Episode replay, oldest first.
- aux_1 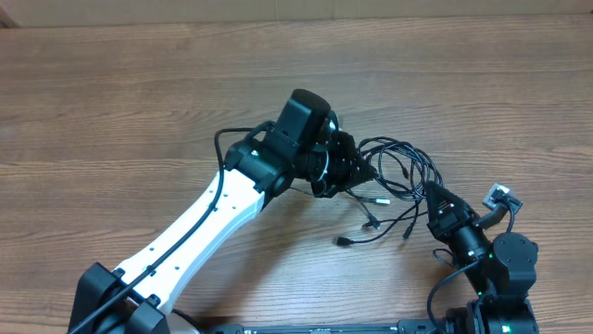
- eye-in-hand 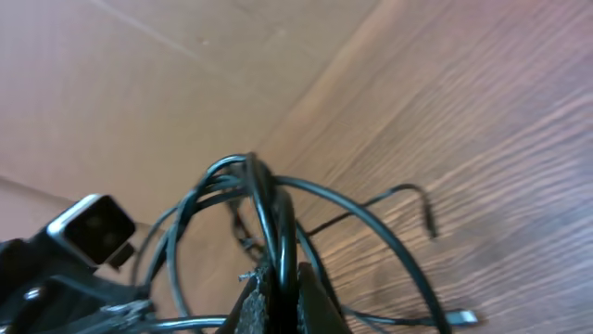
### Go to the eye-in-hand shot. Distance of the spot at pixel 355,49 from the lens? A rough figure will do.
53cm

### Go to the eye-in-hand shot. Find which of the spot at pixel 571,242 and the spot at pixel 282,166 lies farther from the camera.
the spot at pixel 282,166

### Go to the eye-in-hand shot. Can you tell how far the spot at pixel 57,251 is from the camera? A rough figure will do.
20cm

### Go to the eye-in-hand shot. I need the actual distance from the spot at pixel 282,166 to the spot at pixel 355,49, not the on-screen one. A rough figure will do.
25cm

